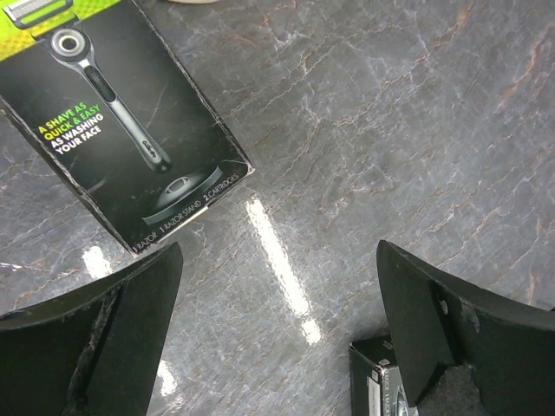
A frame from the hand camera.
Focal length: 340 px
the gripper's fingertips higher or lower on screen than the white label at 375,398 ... higher
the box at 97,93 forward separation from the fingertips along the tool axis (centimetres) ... 10.3
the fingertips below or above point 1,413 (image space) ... above
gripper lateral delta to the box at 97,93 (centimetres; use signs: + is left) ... 11.0
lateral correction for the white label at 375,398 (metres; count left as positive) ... -0.081
